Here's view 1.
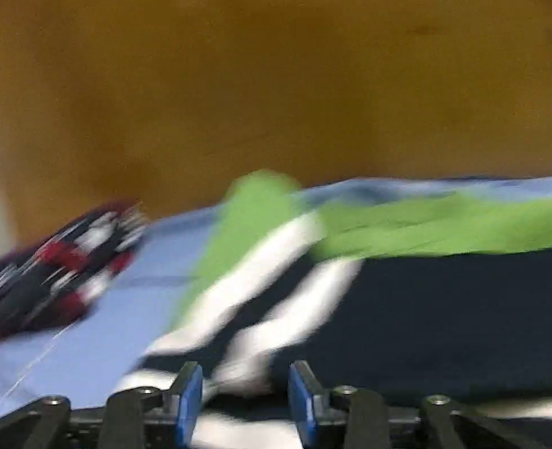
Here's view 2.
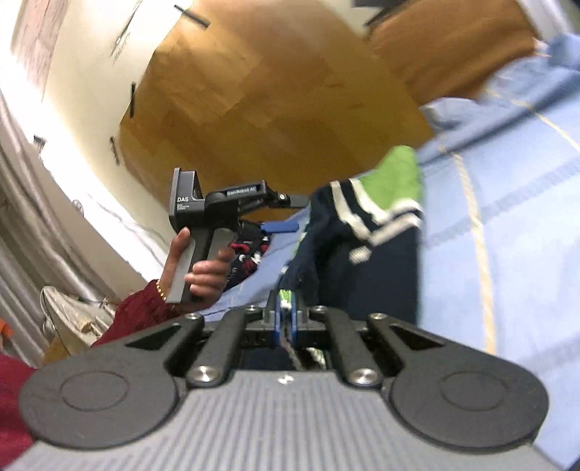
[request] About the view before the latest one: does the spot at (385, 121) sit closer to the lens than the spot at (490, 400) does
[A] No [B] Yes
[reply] [A]
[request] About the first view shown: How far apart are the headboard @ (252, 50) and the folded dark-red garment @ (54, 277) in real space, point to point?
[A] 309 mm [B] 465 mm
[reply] [A]
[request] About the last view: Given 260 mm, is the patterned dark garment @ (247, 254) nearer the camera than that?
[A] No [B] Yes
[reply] [A]
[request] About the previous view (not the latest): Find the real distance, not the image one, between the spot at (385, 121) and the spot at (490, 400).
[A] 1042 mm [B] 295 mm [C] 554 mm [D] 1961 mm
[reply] [B]
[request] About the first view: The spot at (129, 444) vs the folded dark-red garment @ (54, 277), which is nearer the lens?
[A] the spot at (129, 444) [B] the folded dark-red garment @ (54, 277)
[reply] [A]
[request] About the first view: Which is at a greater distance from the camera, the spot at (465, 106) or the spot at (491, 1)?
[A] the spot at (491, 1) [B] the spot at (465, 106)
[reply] [B]
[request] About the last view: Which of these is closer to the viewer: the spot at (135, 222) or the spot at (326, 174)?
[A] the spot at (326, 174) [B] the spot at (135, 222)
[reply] [A]
